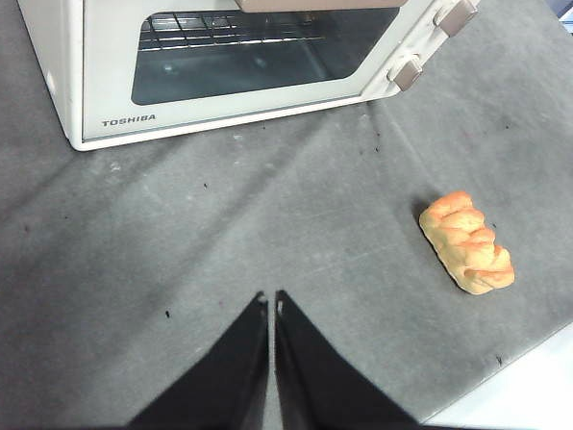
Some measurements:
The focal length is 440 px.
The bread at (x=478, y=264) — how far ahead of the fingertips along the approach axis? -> 25.7 cm
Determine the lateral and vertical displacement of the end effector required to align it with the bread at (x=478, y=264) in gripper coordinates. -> right 19.7 cm, down 13.3 cm
